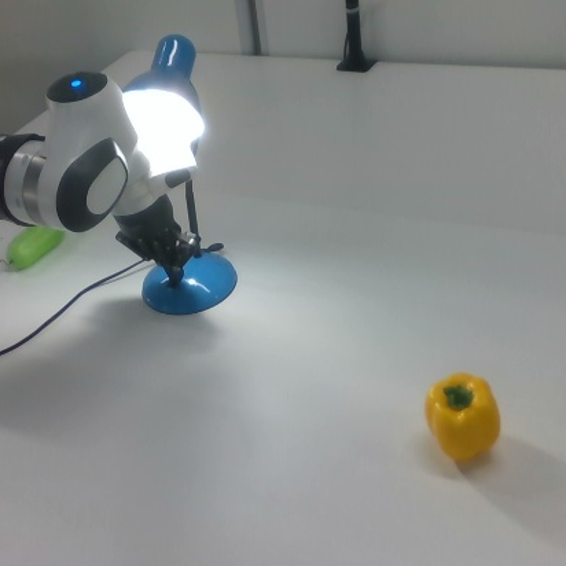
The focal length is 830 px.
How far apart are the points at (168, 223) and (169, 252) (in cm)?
6.7
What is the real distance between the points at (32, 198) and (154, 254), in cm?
26.7
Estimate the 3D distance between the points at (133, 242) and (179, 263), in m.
0.072
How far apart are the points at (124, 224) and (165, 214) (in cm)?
5.4
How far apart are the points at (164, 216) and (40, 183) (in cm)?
21.2
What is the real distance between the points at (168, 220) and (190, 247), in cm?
4.8
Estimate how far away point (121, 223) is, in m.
1.062
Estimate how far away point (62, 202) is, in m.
0.891
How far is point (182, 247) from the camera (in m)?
1.108
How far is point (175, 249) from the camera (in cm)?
115.1
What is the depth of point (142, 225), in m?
1.056
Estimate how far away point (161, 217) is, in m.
1.066
